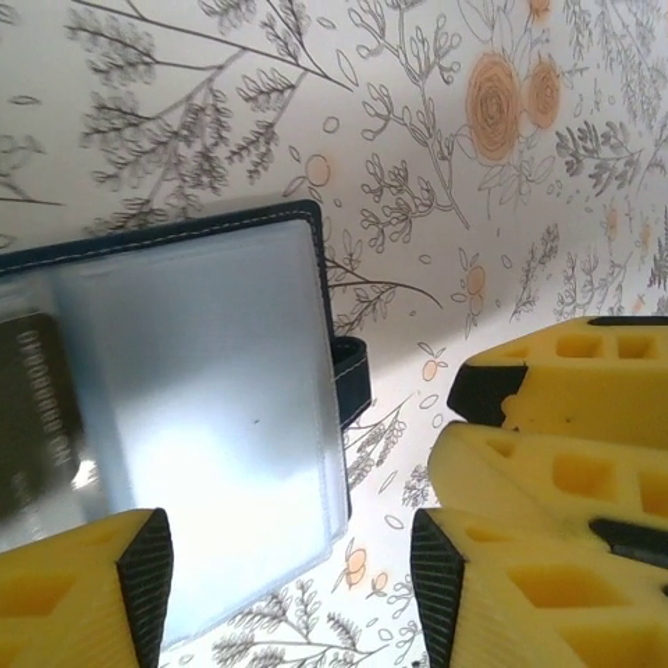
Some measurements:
how much left or right till im lined up with the card holder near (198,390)
Answer in centimeters. left by 2.1 cm
Moving forward 2 cm along where it's aimed, does the hand stay short of the card holder? yes
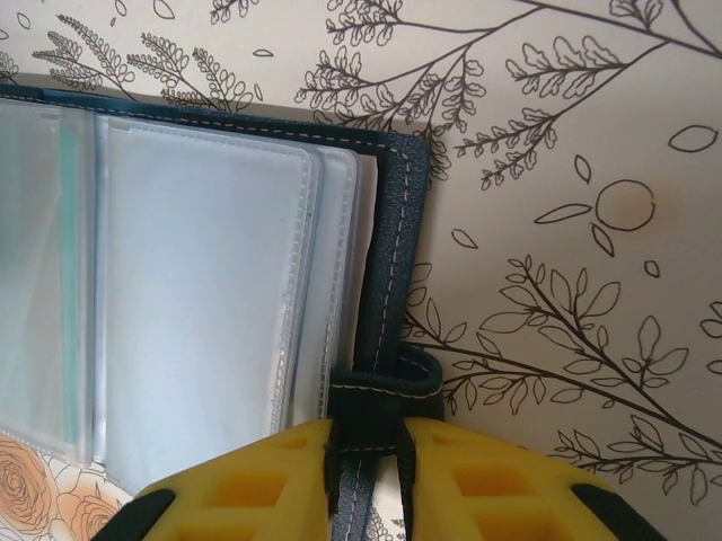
how much left or right till im lined up with the teal strip near (69,140)
Answer in centimeters. left by 7.1 cm
Moving forward 2 cm along where it's aimed, does the hand stay short of the teal strip near (69,140)? yes
